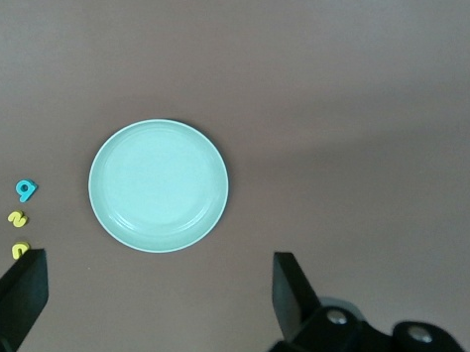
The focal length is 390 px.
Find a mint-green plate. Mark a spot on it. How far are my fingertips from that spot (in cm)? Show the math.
Where the fingertips would meet: pixel (163, 260), depth ~ 16.4 cm
Mint-green plate: pixel (159, 177), depth ~ 56.5 cm
Forward = object depth - fingertip depth = 56.5 - 16.4 = 40.1 cm
Right of the fingertips ~ -3.2 cm
Down from the fingertips ~ 2.4 cm
Straight-line distance = sqrt(forward**2 + right**2 + down**2) = sqrt(40.1**2 + (-3.2)**2 + 2.4**2) = 40.3 cm
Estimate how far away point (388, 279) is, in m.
0.601
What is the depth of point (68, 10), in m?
0.528
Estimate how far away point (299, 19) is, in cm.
53.4
